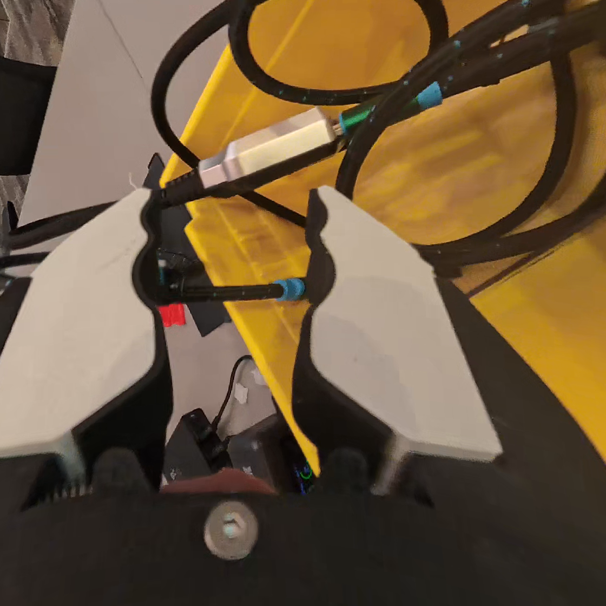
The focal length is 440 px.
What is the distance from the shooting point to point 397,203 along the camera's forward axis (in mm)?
262

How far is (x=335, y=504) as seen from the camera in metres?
0.057

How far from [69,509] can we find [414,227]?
0.777ft

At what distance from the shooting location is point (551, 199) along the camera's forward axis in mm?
215

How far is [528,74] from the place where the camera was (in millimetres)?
201

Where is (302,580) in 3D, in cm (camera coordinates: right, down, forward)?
(-0.1, 2.8, 5.1)

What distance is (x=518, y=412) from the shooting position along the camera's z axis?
75 millimetres

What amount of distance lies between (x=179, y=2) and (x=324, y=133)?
0.315 metres

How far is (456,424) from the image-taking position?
7.2 cm

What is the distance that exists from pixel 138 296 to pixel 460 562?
63 mm

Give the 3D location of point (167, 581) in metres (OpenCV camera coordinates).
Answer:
(-0.015, 0.028, 0.049)

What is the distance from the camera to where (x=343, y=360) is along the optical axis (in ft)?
0.256

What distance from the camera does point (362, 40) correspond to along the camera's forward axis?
21.4 centimetres

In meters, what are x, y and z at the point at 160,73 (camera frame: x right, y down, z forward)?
(-0.056, -0.090, 0.151)

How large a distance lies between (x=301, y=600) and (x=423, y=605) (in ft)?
0.040

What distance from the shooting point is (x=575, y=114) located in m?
0.189
